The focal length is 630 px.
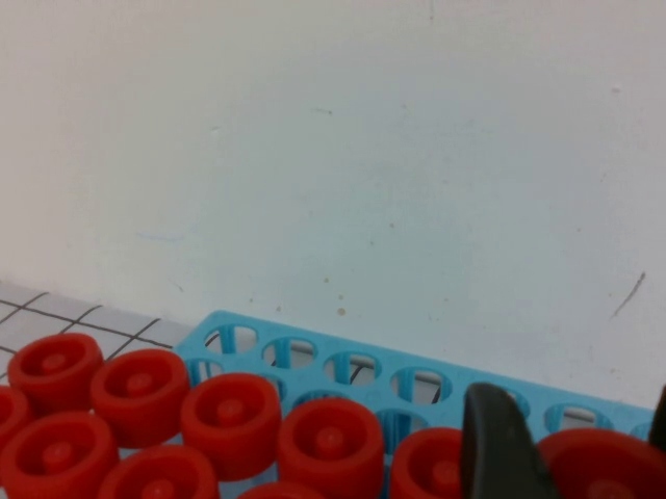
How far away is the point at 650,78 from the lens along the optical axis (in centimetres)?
23.3

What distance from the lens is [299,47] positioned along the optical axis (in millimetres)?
286

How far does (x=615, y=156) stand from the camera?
0.816 ft

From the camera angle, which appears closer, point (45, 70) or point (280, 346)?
point (280, 346)

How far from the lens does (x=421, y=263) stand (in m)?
0.305

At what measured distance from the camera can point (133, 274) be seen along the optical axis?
15.57 inches

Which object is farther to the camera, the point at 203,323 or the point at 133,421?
the point at 203,323

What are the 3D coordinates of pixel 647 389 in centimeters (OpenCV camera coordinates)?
(14.6, 5.9, 28.7)

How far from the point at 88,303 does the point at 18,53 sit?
0.163m

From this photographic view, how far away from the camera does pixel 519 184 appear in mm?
267

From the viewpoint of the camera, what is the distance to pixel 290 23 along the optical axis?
0.935 feet

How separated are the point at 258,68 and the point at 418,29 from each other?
0.079 m

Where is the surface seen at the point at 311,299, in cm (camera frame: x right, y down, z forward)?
(-0.8, 2.3, 34.4)

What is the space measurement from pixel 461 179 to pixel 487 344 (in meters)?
0.088

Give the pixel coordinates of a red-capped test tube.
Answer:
(609, 469)

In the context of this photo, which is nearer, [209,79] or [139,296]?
[209,79]

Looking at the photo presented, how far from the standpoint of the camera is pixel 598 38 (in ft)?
0.771

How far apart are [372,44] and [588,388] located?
0.615ft
